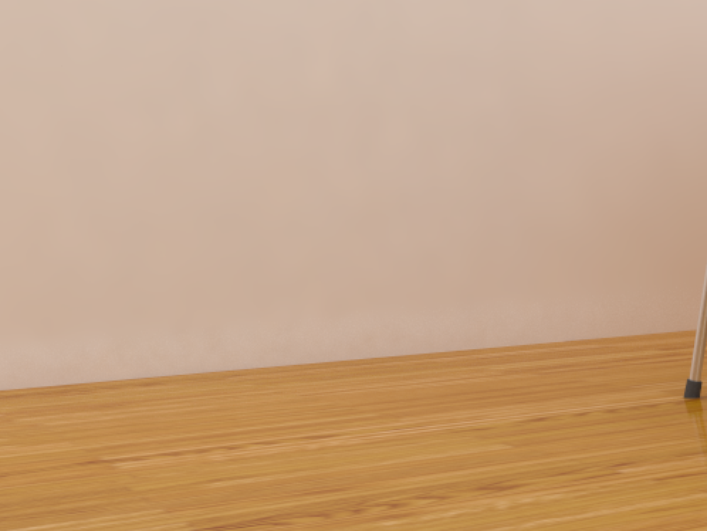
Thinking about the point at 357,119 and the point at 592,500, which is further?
the point at 357,119

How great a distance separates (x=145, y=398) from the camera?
1.60m

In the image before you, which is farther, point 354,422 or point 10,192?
point 10,192

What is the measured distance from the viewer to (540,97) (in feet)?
6.98

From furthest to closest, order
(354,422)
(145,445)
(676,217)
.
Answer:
(676,217) → (354,422) → (145,445)

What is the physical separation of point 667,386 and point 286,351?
2.17 ft

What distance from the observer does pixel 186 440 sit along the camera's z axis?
4.04ft

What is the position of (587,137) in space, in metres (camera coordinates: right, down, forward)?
(0.41, -0.22, 2.17)

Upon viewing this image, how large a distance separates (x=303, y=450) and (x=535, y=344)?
1.04 meters

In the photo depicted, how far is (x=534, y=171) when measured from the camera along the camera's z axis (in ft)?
6.97

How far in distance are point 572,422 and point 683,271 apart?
1109 mm

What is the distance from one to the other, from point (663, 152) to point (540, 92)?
0.93 ft

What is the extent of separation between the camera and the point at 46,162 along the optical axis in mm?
1784

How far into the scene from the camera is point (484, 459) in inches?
41.4

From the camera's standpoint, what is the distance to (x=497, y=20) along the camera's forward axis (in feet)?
6.86

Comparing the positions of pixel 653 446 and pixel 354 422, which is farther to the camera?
pixel 354 422

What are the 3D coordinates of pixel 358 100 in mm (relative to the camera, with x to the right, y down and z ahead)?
(8, -262, 1985)

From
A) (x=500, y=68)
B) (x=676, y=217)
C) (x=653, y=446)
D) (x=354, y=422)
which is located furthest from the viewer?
(x=676, y=217)

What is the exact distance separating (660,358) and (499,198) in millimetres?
435

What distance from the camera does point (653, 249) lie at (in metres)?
2.23

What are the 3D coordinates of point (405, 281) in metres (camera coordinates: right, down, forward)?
(0.08, 0.03, 2.02)

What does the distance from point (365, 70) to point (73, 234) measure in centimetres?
52

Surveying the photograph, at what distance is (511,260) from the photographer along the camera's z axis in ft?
6.91
